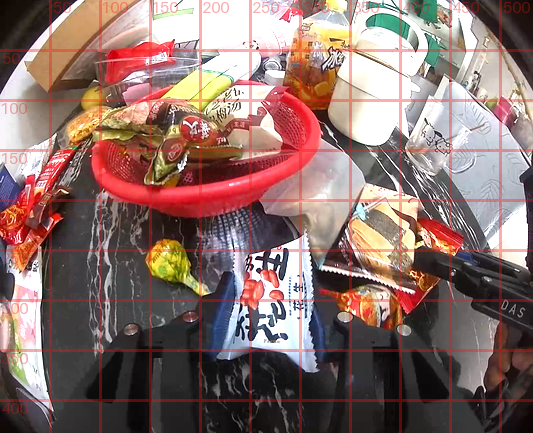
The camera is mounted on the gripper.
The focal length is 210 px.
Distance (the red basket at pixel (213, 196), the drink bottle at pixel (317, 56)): 25.2 cm
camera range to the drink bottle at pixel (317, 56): 19.6 cm
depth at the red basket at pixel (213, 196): 9.1 cm
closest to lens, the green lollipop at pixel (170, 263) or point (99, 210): the green lollipop at pixel (170, 263)
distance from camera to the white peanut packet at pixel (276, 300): 9.2 cm
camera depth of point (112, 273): 11.6 cm
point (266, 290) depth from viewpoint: 9.5 cm
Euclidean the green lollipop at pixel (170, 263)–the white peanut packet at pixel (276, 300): 6.3 cm
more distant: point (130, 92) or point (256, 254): point (130, 92)
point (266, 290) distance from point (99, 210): 16.5 cm
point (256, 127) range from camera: 13.4 cm
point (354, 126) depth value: 21.8 cm
